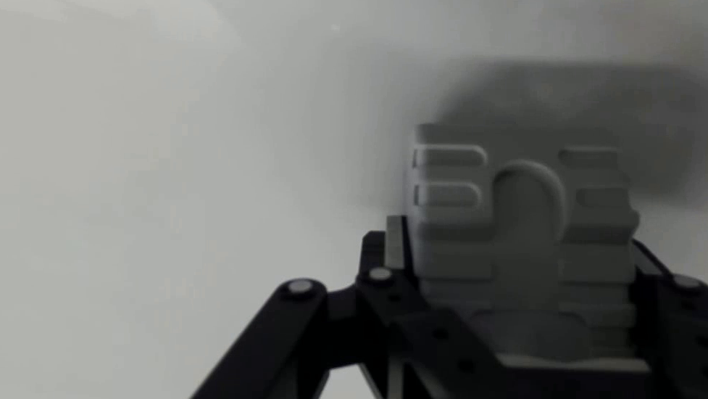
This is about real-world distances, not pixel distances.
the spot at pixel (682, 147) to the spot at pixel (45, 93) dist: 23.8 cm.
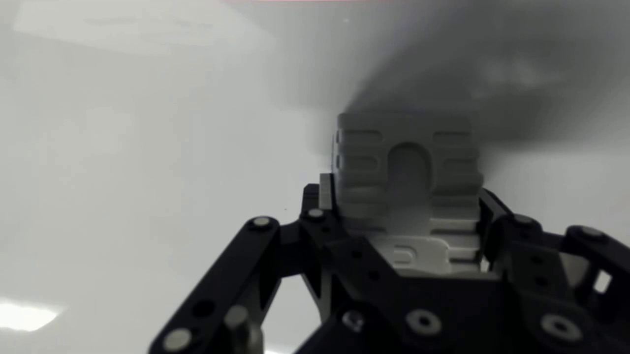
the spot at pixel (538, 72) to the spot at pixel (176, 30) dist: 17.3 cm.
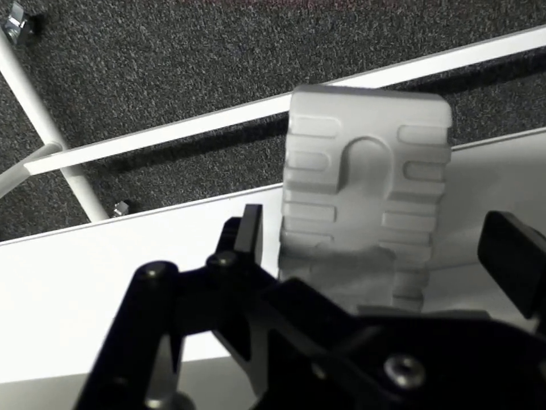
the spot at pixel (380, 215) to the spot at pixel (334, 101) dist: 4.4 cm.
